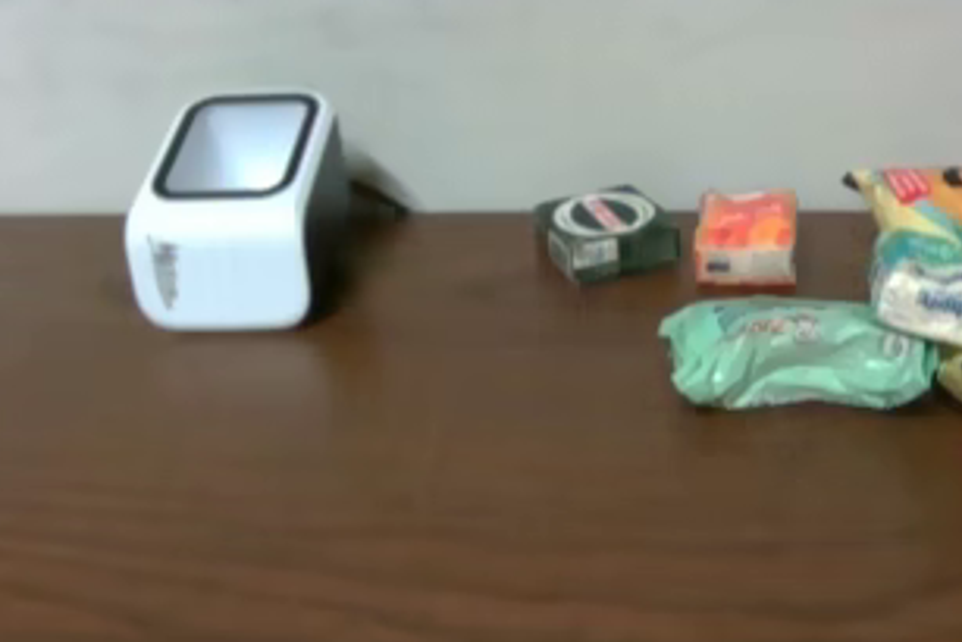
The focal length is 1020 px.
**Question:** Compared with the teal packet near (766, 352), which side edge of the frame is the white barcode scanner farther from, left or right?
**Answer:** Right.

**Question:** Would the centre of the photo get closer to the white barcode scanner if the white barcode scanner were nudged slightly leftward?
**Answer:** No.

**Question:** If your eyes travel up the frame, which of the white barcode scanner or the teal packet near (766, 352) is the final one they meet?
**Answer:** The white barcode scanner.

